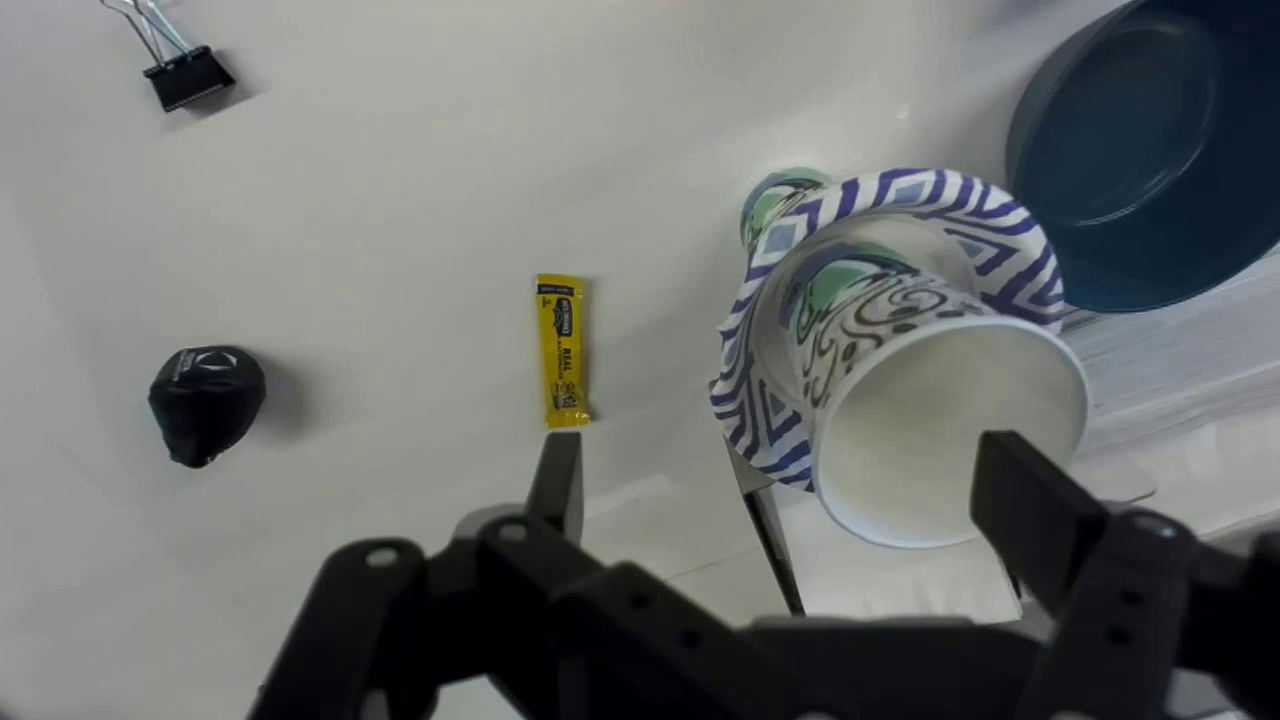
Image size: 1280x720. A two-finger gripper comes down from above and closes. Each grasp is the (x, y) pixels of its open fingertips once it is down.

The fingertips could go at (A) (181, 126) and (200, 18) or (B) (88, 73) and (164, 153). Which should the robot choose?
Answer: A

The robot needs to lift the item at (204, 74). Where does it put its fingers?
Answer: [[161, 30], [221, 115]]

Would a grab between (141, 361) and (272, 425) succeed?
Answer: Yes

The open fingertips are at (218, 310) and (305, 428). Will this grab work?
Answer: No

